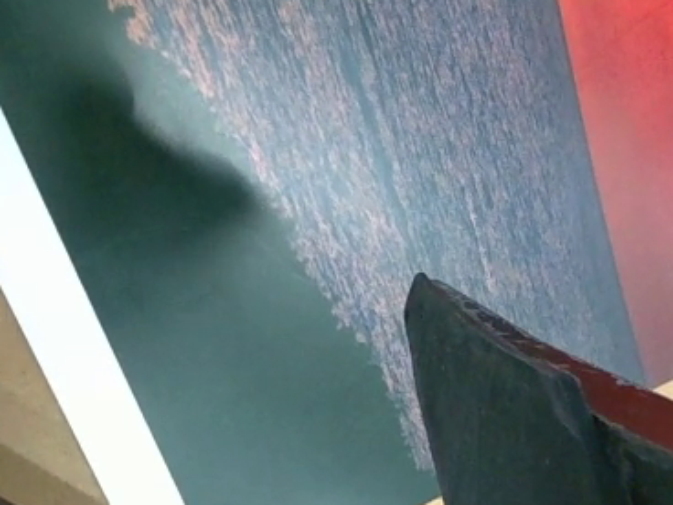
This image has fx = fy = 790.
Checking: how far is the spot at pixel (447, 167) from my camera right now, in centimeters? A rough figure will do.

20 cm

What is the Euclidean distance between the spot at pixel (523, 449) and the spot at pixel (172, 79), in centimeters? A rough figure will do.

11 cm

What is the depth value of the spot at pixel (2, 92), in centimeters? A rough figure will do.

15 cm

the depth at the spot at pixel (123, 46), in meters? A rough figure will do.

0.16 m

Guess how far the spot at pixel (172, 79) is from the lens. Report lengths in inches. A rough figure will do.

7 in

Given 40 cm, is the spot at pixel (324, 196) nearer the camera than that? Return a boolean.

True

